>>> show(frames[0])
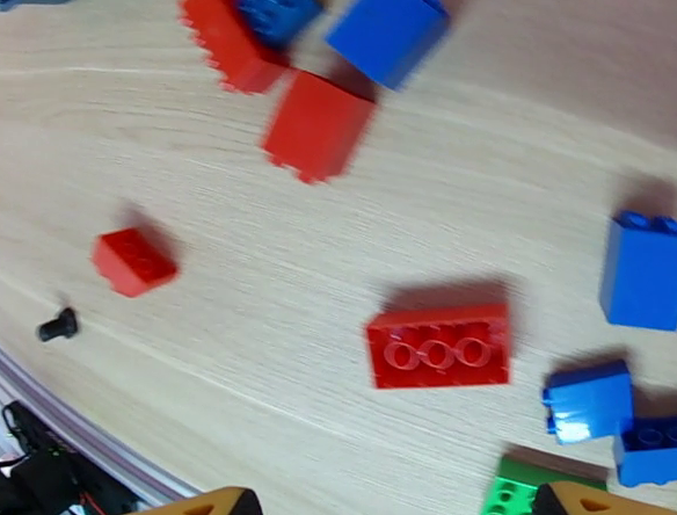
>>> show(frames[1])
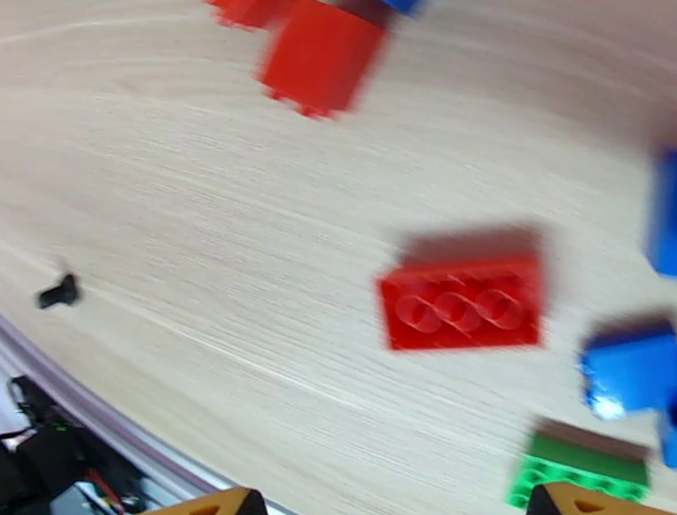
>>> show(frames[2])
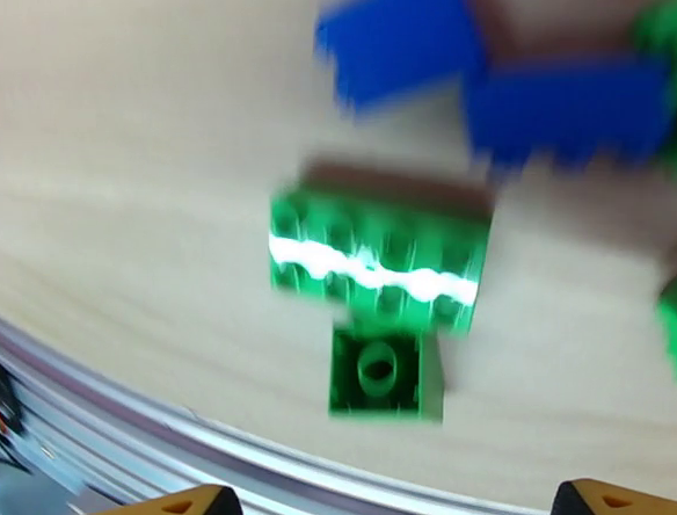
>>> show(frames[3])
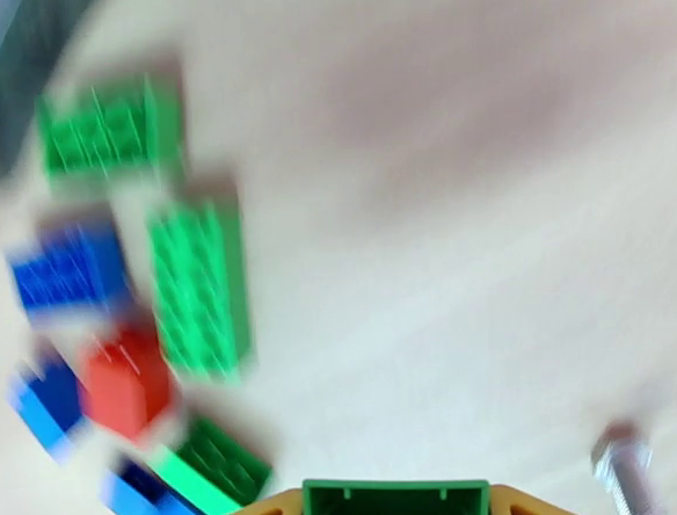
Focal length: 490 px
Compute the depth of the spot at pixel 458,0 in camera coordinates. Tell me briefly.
Depth: 14.5 cm.
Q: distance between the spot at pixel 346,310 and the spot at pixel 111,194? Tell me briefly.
It's about 11.4 cm.
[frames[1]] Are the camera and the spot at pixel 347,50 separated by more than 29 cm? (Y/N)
N
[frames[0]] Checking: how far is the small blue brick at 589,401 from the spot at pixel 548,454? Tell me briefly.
Approximately 4.5 cm.
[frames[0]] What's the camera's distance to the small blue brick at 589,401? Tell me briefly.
The small blue brick at 589,401 sits about 19.0 cm away.
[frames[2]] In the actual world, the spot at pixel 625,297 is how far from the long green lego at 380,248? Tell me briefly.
About 7.8 cm, straight-line.
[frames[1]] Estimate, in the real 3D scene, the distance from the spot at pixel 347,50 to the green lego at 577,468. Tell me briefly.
About 19.3 cm, straight-line.
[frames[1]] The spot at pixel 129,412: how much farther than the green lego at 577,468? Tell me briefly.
by 15.4 cm
